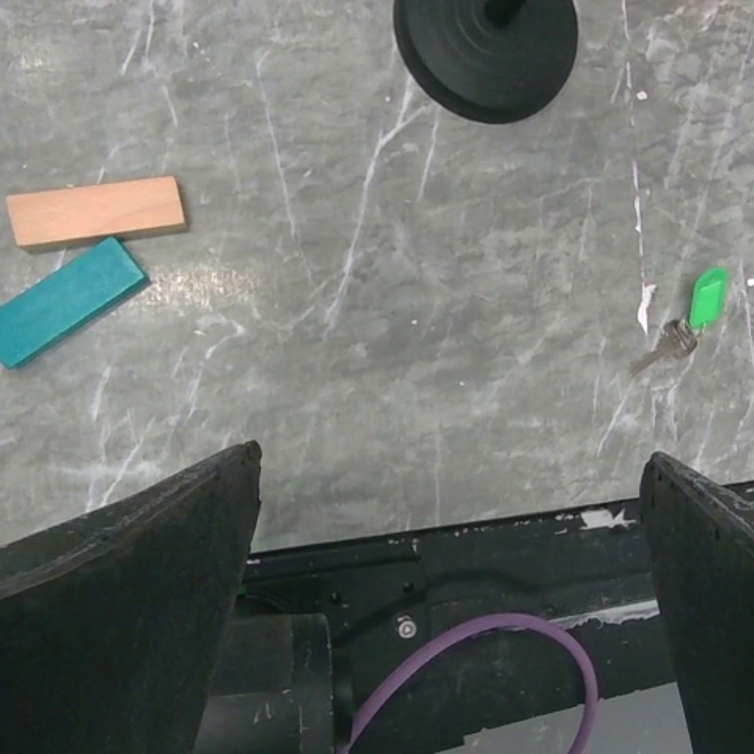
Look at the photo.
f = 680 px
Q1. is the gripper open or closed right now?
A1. open

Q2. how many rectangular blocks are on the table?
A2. two

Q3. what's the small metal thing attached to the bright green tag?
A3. a key

Q4. Which is at a greater distance from the camera, the worktop at 440,281 or the teal block at 60,303?
A4. worktop

